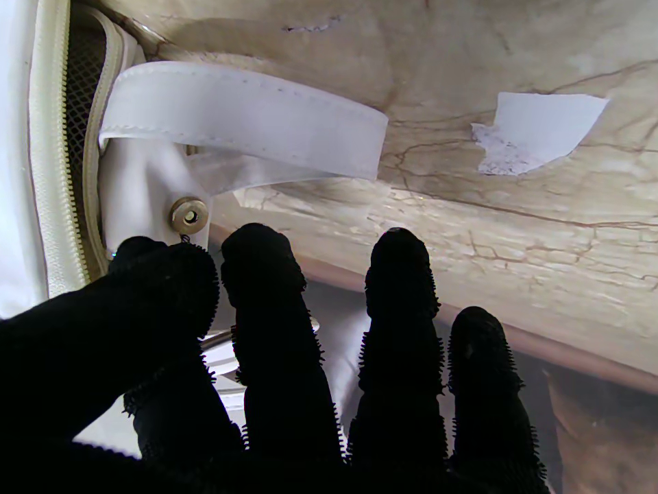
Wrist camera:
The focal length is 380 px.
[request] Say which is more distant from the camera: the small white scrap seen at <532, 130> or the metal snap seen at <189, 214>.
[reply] The metal snap is the more distant one.
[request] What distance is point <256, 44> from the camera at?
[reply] The camera is 11.9 cm from point <256, 44>.
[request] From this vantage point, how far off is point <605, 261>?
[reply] Looks like 17.9 cm.
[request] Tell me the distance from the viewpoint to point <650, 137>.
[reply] Maybe 9.6 cm.
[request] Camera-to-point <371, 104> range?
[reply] 12.7 cm or so.
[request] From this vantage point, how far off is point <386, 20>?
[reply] I'd estimate 9.2 cm.
